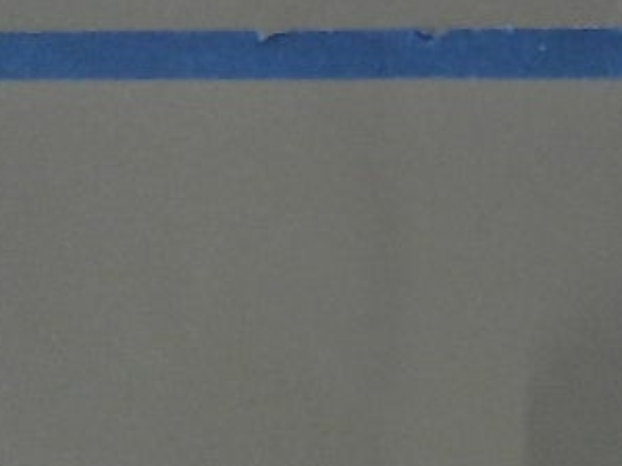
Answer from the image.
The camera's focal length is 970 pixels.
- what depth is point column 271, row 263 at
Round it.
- 19 centimetres
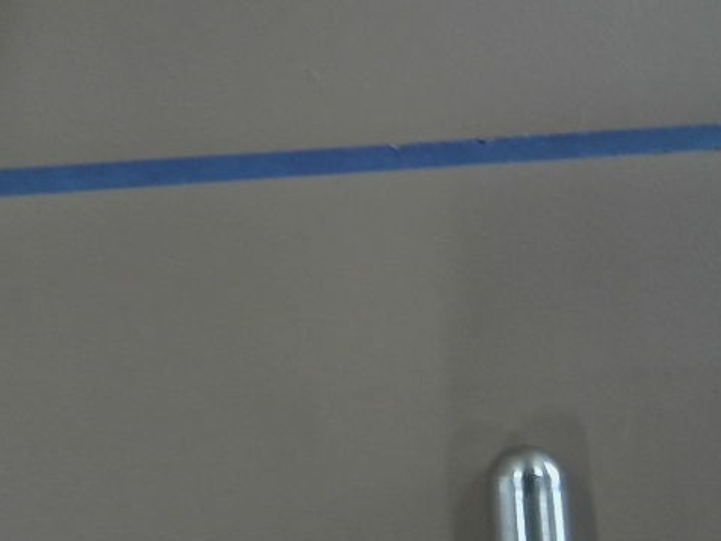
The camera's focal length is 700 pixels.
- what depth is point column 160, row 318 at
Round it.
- 23 centimetres
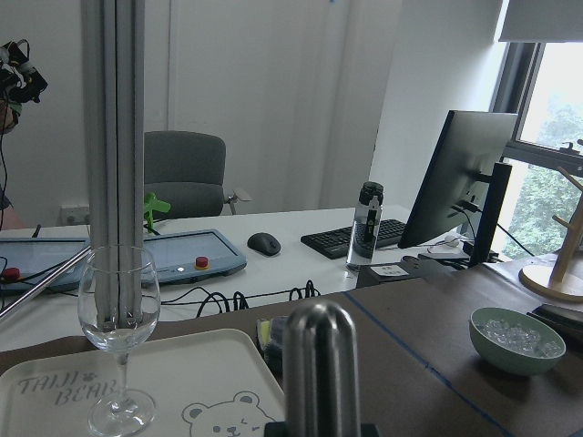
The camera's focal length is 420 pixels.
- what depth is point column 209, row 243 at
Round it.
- 114 centimetres
